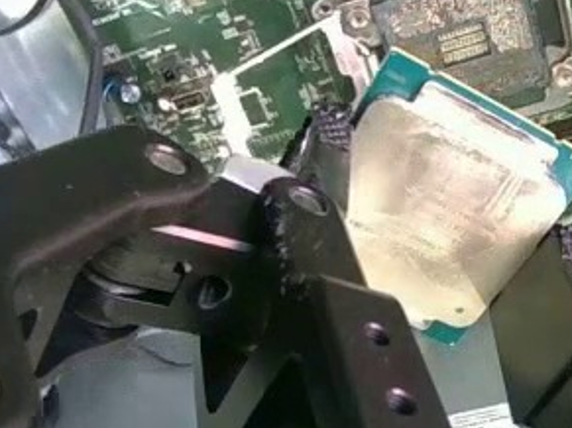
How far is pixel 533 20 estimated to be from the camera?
0.29 metres

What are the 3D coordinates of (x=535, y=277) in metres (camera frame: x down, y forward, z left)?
(0.012, 0.142, -0.047)

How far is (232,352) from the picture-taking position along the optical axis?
110 mm

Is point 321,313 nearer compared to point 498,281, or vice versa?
point 321,313

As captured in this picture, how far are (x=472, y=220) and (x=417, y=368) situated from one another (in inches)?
2.61

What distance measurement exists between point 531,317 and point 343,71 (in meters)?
0.18

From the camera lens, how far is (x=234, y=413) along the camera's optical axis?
0.323 feet

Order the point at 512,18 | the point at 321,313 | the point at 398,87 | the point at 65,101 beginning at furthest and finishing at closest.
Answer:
the point at 65,101 → the point at 512,18 → the point at 398,87 → the point at 321,313

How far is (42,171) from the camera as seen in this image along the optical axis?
93mm

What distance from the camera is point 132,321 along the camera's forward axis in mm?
103

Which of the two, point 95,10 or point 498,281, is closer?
point 498,281

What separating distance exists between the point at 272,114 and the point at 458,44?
0.08 meters

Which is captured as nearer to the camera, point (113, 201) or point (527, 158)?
point (113, 201)

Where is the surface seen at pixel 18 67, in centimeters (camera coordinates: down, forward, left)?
(-6.1, 34.8, 11.1)

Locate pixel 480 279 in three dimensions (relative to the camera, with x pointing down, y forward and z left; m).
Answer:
(0.013, 0.151, -0.038)

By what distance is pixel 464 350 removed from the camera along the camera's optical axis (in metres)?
0.29

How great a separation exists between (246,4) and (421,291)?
0.602ft

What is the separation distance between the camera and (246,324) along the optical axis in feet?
0.36

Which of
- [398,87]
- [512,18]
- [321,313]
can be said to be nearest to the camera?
[321,313]

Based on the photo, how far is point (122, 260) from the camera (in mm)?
102

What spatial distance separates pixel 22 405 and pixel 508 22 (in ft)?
0.87

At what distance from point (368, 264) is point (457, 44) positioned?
17.3 centimetres

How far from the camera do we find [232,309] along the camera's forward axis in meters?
0.11
